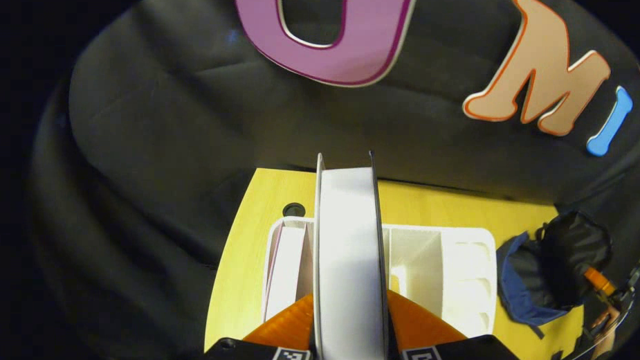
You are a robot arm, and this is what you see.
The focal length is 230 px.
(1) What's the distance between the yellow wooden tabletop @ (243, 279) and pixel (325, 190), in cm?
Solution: About 37.4 cm.
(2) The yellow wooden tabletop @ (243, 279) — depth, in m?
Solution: About 0.392 m.
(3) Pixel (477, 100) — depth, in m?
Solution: About 0.271 m.
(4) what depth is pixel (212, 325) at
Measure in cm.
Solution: About 32.8 cm.
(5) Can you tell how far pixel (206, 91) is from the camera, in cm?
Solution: About 33.4 cm.
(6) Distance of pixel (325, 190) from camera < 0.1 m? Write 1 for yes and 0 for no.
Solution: 0
